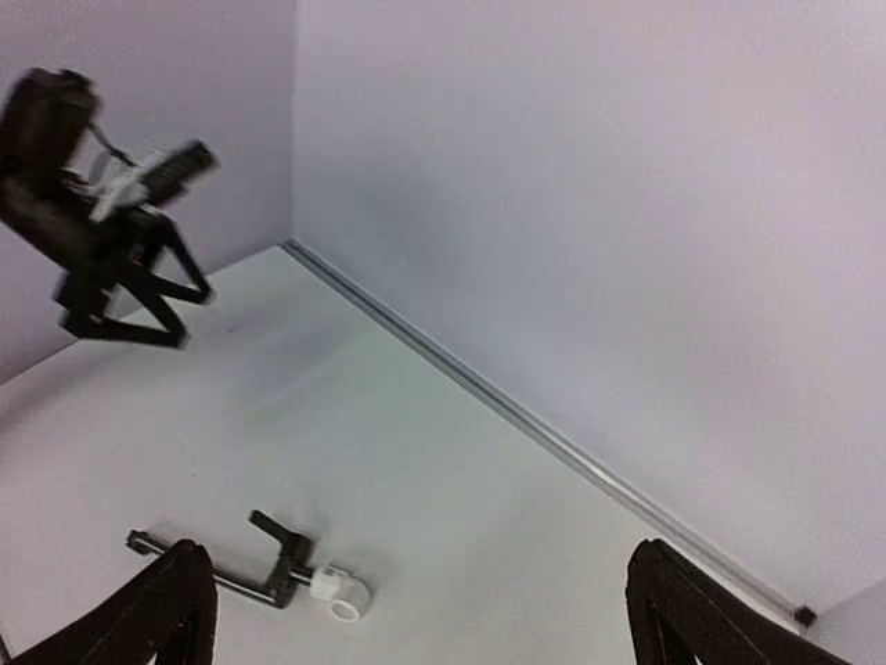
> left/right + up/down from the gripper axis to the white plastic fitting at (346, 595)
left: 9.0 cm; down: 34.5 cm
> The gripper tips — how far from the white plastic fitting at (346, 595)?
~41.4 cm
